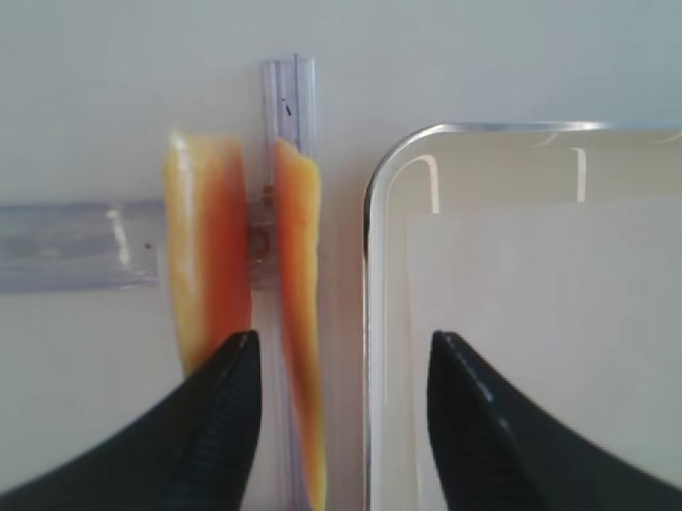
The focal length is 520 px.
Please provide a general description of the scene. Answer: Two elongated pieces coloured orange and yellow stand side by side at a clear plastic holder on a pale surface. To the right is a cream-white tray with a shiny rim and rounded corner. Two dark gripper fingers extend into view from the bottom of the photo.
Tell me if pixel (x=448, y=494) is farther away than the cream-white rimmed tray at (x=368, y=318). Answer yes or no. Answer: No
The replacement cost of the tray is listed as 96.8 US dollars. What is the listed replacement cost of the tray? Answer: 96.8 US dollars
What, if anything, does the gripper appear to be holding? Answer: Nothing, as far as can be seen
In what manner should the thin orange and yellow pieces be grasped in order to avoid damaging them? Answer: Gently
